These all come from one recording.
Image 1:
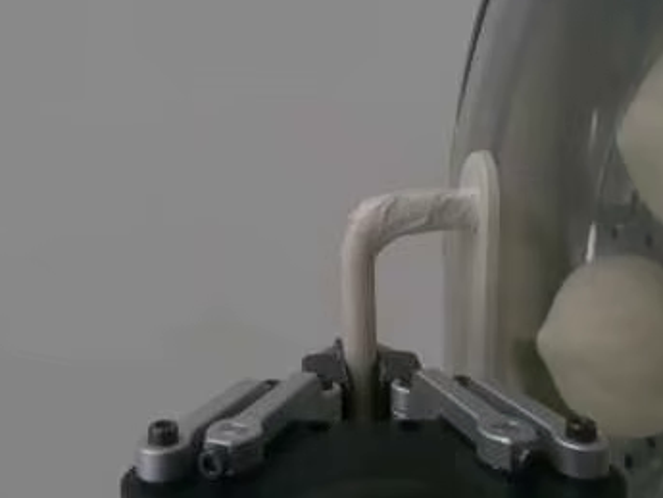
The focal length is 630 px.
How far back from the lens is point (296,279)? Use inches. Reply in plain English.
The depth is 19.5 inches.
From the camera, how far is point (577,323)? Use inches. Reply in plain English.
Roughly 10.6 inches.
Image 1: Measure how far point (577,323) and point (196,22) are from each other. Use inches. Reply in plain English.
It comes to 14.5 inches.
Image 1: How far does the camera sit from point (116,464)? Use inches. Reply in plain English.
The camera is 18.9 inches from point (116,464).
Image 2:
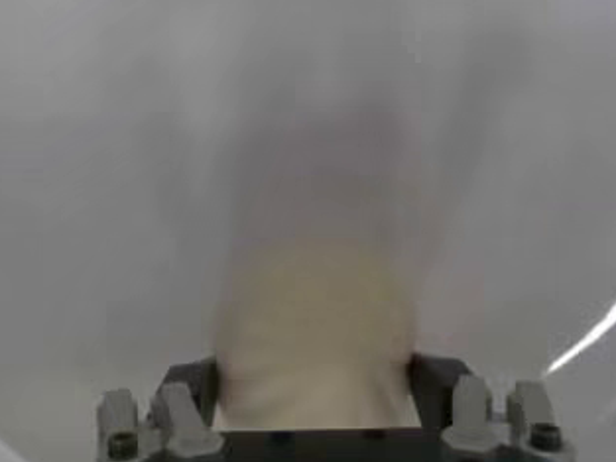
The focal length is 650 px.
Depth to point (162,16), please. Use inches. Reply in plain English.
About 9.6 inches from the camera.
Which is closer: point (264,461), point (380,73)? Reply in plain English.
Looks like point (264,461).
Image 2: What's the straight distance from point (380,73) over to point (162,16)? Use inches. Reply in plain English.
Close to 3.4 inches.
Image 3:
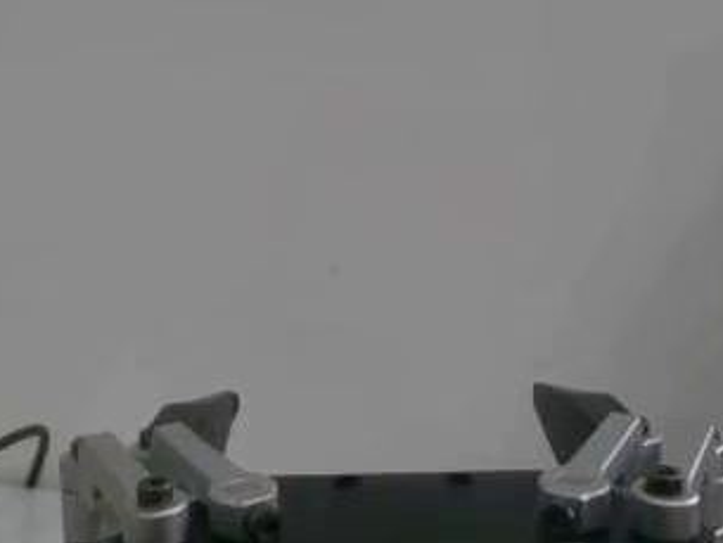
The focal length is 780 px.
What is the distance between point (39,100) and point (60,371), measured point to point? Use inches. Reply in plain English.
About 7.3 inches, straight-line.
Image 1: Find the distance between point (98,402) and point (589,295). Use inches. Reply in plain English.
Roughly 14.2 inches.
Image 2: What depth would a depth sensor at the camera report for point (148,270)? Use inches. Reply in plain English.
The camera is 9.6 inches from point (148,270).
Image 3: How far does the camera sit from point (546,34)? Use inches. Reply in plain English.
22.3 inches, roughly.
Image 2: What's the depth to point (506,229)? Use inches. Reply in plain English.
The camera is 10.1 inches from point (506,229).
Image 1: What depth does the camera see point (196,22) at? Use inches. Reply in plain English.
Approximately 19.2 inches.
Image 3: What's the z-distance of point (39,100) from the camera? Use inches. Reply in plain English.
Around 20.7 inches.
